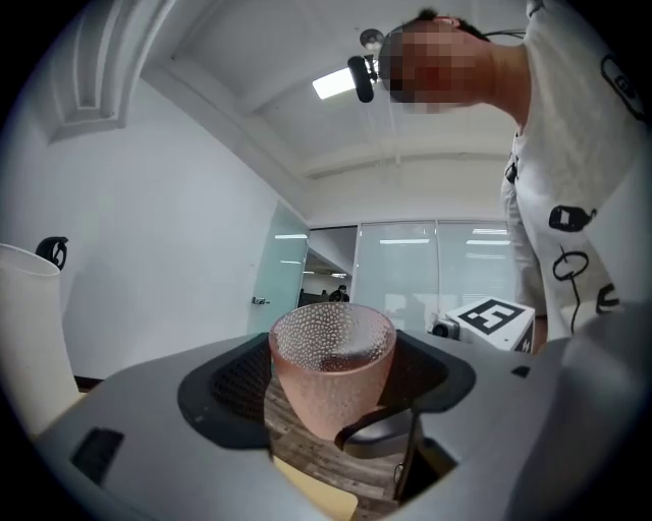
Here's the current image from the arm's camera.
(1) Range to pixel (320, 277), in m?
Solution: around 3.928 m
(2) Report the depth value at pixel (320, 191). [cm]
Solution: around 281.1 cm
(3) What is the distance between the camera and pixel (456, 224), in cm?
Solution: around 170.4 cm
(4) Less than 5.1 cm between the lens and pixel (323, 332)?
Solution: no
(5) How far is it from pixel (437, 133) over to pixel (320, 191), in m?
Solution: around 2.199 m
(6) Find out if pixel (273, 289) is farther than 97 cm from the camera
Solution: yes
